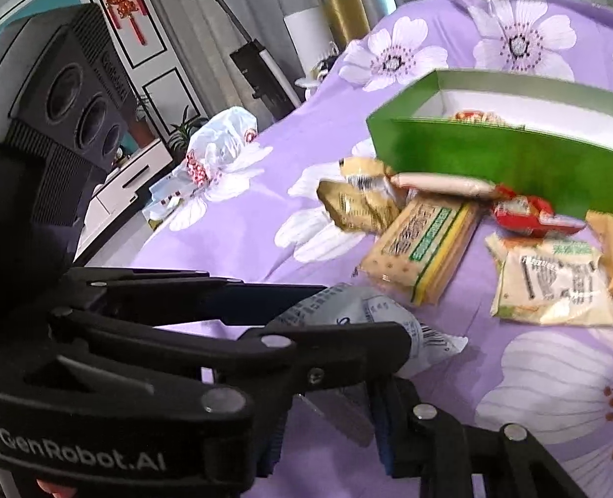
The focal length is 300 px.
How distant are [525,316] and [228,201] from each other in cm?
34.5

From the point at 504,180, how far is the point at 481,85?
0.20m

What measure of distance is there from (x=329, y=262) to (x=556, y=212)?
0.642 ft

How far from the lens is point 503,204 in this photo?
0.574ft

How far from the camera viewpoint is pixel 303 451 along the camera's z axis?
5.24 inches

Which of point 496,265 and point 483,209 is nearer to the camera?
point 496,265

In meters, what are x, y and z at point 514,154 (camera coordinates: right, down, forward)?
(0.155, -0.076, 0.183)

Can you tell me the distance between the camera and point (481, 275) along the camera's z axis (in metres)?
0.18

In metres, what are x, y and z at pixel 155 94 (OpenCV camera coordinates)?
(-1.176, -1.204, 1.909)

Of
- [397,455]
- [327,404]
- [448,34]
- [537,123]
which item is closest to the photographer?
[397,455]

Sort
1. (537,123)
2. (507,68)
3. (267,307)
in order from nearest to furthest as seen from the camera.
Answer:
(267,307)
(537,123)
(507,68)

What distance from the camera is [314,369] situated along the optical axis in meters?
0.07

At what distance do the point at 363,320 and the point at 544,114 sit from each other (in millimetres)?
380

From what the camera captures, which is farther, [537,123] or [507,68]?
[507,68]

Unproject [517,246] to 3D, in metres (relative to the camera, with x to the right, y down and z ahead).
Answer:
(0.128, -0.004, 0.153)

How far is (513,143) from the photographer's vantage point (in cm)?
17.7

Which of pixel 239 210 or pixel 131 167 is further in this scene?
pixel 131 167

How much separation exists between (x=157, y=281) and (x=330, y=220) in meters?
0.19

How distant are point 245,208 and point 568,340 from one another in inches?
13.09

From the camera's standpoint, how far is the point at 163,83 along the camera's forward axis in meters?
1.91

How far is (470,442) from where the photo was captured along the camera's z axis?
0.06 metres

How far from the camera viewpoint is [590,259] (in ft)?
0.41

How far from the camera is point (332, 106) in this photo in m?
0.52
